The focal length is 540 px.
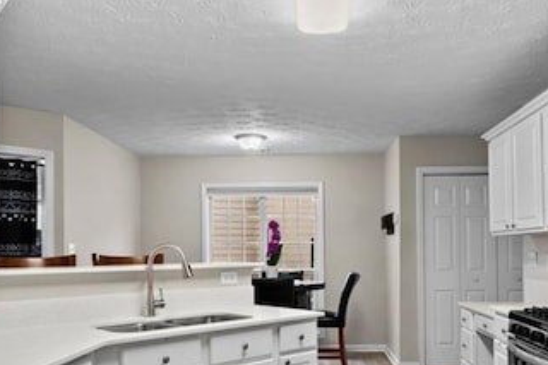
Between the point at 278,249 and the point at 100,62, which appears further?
the point at 278,249

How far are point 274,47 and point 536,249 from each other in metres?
2.71

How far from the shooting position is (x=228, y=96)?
14.2ft

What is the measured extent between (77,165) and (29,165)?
423 mm

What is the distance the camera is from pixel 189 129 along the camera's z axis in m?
5.42

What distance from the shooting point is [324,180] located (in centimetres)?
673

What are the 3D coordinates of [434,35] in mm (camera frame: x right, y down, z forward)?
(903, -812, 3091)

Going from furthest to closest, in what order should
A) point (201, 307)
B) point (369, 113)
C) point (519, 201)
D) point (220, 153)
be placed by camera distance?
point (220, 153)
point (369, 113)
point (519, 201)
point (201, 307)

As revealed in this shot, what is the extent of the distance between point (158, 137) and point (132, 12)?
3.00 m

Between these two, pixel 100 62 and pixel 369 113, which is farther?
pixel 369 113

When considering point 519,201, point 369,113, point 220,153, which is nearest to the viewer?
point 519,201

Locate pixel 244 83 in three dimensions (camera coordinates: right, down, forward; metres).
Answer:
(-0.21, -0.69, 4.00)

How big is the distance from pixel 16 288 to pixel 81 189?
2786mm

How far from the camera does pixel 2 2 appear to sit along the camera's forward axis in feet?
7.15

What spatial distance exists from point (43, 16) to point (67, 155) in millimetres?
2198

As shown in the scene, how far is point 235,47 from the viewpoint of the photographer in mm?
3322

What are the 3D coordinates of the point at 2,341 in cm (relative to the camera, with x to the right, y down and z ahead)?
(-107, 63, 212)

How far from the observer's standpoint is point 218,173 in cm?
684

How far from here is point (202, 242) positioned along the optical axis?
676 cm

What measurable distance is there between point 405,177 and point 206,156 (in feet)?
8.27

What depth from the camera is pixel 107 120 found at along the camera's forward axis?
5.12m

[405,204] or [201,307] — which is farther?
[405,204]

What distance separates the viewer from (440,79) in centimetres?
386
